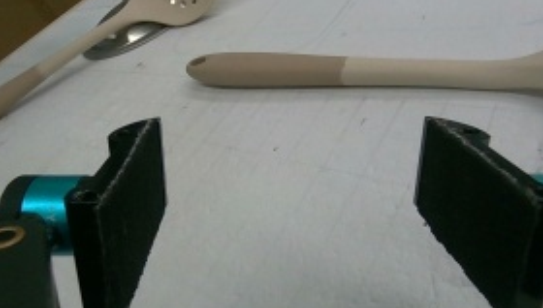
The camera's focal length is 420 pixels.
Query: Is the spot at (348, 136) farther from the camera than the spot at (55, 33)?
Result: Nope
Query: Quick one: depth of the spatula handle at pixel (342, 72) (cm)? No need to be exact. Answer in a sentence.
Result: The range from the camera to the spatula handle at pixel (342, 72) is 21 centimeters.
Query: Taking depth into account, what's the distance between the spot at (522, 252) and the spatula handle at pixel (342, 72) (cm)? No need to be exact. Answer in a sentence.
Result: The distance from the spot at (522, 252) to the spatula handle at pixel (342, 72) is 15 centimeters.
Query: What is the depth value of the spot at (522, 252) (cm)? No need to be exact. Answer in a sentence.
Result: The spot at (522, 252) appears at a camera distance of 7 centimeters.
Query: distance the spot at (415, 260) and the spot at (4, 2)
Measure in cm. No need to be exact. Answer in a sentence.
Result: The distance from the spot at (415, 260) to the spot at (4, 2) is 203 centimeters.
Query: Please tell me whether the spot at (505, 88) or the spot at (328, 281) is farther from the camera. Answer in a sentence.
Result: Of the spot at (505, 88) and the spot at (328, 281), the one sitting further away is the spot at (505, 88).
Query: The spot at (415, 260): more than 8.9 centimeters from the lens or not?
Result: Yep
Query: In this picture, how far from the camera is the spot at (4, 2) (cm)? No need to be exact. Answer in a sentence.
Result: The camera depth at the spot at (4, 2) is 166 centimeters.
